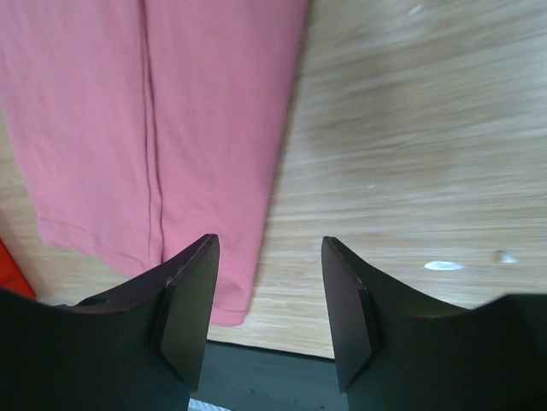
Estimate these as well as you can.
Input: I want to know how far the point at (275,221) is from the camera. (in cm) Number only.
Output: 21.5
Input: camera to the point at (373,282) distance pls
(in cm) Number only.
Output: 9.3
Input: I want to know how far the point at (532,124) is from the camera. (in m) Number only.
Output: 0.136
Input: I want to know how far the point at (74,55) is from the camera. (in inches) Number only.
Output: 8.4
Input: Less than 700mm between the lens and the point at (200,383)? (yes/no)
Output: Yes.
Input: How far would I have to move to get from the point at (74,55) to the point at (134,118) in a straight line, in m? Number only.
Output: 0.054
